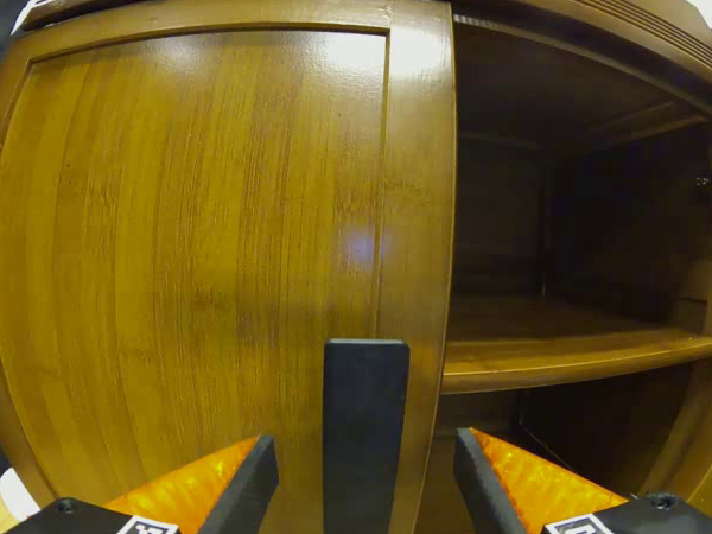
The depth of pixel x=591, y=339 is 10 inches.
Pixel x=80, y=425 and pixel x=478, y=256 differ in depth, and the closer of them is pixel x=80, y=425.
When pixel x=636, y=209 and pixel x=361, y=52 are compared by camera distance, the farther is pixel x=636, y=209.
The actual distance between pixel x=636, y=209 and pixel x=478, y=256 is close to 9 inches.
Along the camera's viewing axis, pixel x=140, y=332 is 6 inches out.
A straight line from pixel x=361, y=52 to pixel x=140, y=332 would be 7 inches long.
